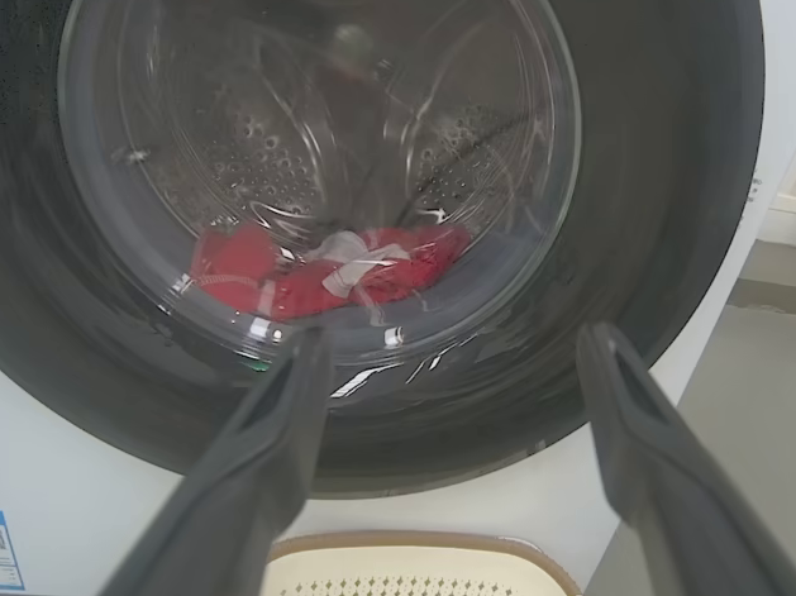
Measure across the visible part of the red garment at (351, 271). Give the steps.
True size ≈ 18.5 cm
Opposite edges: (192, 270), (442, 273)
Size in pixels = √((442 − 192)² + (273 − 270)²) = 250 px
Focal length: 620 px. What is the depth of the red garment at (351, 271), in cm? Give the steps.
Depth = focal length × true size / size in pixels = 620 × 18.5 / 250 = 45.9 cm
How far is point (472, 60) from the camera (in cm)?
40.3
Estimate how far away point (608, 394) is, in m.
0.088
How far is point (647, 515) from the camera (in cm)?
7.4
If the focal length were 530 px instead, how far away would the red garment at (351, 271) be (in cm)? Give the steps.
Depth = focal length × true size / size in pixels = 530 × 18.5 / 250 = 39.2 cm
